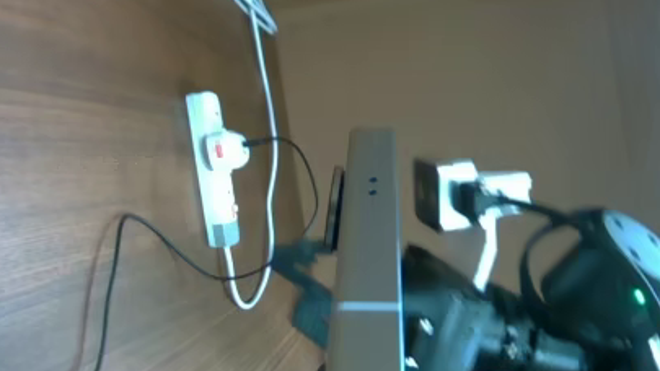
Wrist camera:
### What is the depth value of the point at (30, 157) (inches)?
roughly 17.2 inches

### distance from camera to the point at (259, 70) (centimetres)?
roughly 98.1 centimetres

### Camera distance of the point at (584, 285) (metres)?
roughly 0.290 metres

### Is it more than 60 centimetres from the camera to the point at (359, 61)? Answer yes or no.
yes

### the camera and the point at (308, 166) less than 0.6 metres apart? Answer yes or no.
no

